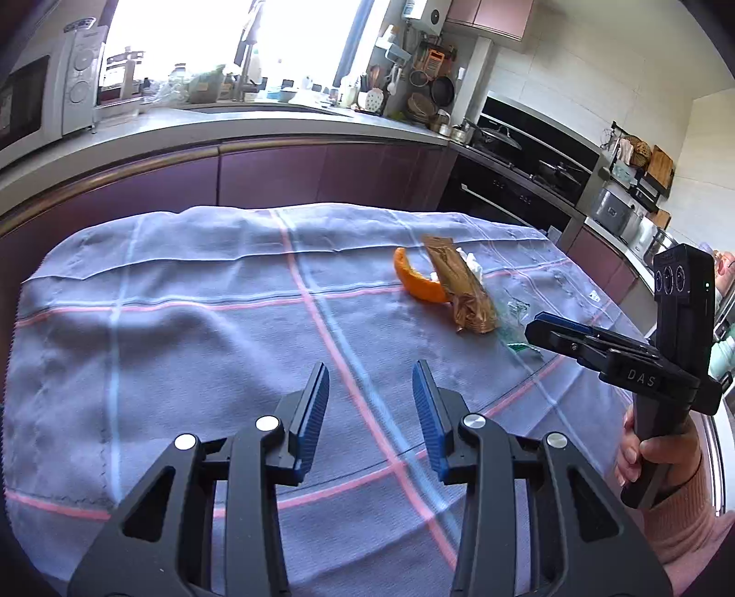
range the lilac checked tablecloth at pixel 193,330 to the crumpled brown wrapper at pixel 461,289: 22.2 centimetres
pixel 308,425 z-depth: 8.0 centimetres
measured depth of the crumpled brown wrapper at pixel 461,289: 24.6 centimetres
deeper of the lilac checked tablecloth at pixel 193,330 and the curved orange peel at pixel 415,282: The curved orange peel
pixel 384,299 z distance from camera: 26.1 centimetres
